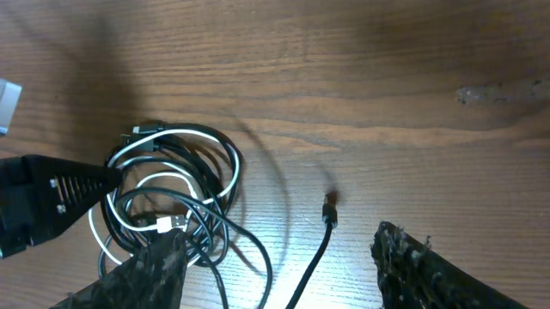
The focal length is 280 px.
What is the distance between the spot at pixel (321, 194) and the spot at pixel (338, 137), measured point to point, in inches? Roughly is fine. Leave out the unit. 2
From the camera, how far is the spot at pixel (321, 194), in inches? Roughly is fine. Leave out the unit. 10
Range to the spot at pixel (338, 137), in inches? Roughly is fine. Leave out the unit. 10
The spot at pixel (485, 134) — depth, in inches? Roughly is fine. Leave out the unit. 9
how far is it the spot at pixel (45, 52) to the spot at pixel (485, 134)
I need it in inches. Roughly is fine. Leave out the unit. 18
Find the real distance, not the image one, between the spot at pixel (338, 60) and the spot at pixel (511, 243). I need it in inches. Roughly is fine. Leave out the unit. 8
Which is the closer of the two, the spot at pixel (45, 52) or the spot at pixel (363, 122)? spot at pixel (363, 122)
